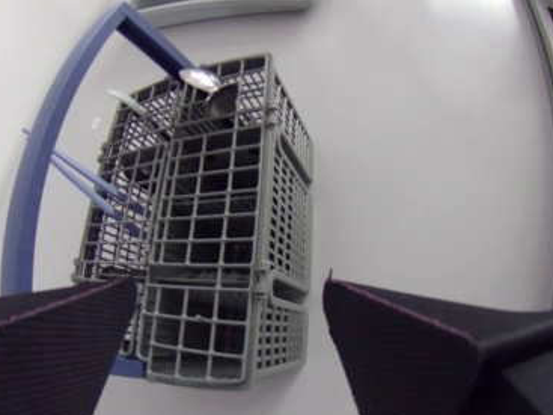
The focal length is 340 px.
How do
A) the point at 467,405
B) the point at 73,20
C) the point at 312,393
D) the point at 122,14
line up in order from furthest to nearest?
the point at 73,20
the point at 312,393
the point at 122,14
the point at 467,405

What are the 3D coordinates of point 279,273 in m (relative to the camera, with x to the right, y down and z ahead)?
(0.002, 0.041, 0.208)

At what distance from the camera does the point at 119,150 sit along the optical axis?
9.79 inches

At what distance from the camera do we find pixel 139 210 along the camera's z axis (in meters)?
0.219

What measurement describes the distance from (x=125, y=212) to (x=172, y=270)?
61mm

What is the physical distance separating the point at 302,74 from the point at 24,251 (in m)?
0.333

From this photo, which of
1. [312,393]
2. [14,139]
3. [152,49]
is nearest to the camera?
[152,49]

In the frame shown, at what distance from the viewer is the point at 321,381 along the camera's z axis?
0.821 feet

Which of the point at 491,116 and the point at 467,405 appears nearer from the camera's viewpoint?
the point at 467,405

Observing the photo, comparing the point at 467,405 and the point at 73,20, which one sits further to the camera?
the point at 73,20

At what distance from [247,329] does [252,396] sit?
140mm

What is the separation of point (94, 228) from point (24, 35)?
0.647 metres

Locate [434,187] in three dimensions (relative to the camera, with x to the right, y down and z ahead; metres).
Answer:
(0.138, -0.016, 0.274)

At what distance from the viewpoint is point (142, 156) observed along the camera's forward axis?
23.5cm

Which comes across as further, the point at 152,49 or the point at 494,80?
the point at 494,80

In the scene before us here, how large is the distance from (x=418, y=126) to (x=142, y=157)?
0.803 ft

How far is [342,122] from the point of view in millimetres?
327

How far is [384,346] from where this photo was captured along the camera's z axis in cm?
7.2

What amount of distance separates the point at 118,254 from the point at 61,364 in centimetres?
16.7

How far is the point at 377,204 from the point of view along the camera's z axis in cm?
28.8

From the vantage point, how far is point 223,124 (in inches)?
8.73

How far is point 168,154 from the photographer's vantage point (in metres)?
0.226

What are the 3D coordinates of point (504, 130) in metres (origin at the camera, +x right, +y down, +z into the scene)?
(0.216, -0.069, 0.264)
